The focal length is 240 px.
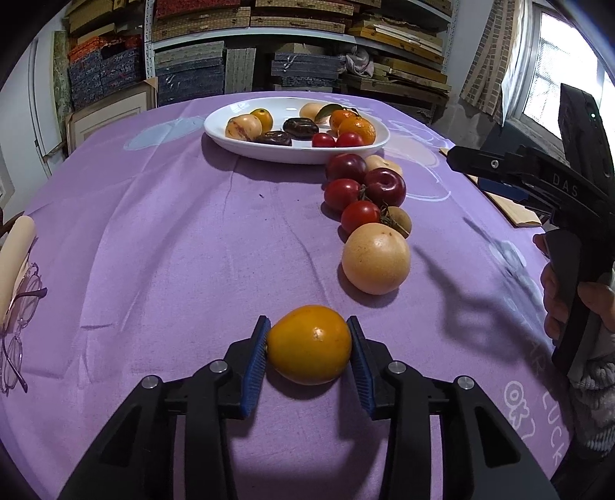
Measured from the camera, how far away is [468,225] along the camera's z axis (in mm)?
221

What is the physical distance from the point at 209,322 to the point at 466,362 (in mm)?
166

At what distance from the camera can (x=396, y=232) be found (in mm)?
139

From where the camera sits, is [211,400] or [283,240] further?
[283,240]

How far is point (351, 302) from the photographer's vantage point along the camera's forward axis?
14.5 cm

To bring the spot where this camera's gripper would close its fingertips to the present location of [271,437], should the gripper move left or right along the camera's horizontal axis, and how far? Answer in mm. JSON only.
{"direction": "left", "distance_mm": 18}

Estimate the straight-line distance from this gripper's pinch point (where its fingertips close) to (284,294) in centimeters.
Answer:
2.5

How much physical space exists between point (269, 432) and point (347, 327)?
66 mm

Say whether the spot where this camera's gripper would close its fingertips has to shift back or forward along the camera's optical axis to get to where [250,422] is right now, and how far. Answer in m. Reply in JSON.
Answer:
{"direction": "back", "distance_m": 0.036}

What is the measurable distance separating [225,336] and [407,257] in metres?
0.115

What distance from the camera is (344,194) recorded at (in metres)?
0.179

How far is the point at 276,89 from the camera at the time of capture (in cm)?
107.6

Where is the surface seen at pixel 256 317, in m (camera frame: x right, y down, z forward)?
(-0.031, 0.032, 0.133)

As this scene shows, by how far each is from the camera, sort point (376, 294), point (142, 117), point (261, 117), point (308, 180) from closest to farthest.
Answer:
point (376, 294) → point (308, 180) → point (261, 117) → point (142, 117)

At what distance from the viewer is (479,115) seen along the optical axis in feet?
3.362

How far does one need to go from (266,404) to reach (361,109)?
627 millimetres

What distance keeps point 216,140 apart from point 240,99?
414mm

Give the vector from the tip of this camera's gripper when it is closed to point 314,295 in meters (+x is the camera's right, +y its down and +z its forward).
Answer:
(0.003, -0.014, 0.015)

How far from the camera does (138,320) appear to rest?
118 millimetres

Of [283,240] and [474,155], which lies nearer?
[474,155]

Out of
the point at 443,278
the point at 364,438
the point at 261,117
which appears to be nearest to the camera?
the point at 364,438

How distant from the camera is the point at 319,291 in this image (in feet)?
0.487

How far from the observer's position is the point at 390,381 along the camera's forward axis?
0.069m

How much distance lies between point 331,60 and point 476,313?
4.957ft

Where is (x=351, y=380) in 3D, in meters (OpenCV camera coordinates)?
(0.022, 0.063, 0.113)

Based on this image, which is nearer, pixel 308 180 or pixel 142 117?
pixel 308 180

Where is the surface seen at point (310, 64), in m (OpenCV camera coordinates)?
(0.009, -1.136, 1.001)
